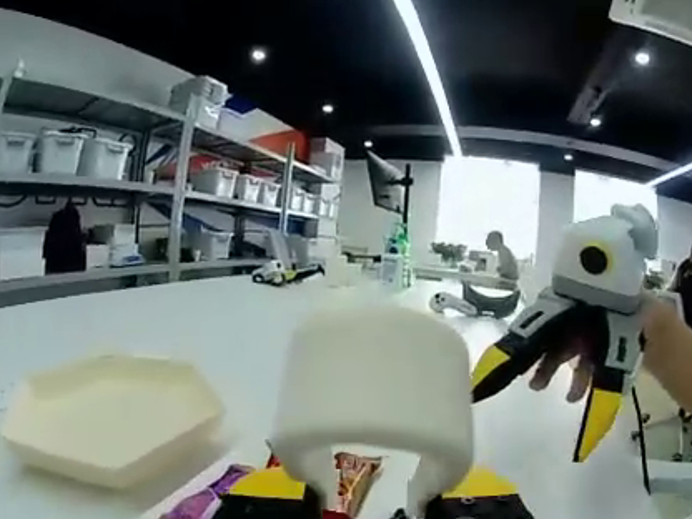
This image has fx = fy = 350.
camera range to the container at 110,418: 23.8 cm
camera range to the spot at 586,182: 474.0 cm
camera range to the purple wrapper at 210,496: 15.7 cm
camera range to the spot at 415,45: 238.8 cm
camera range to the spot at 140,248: 250.1 cm
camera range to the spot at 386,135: 528.3 cm
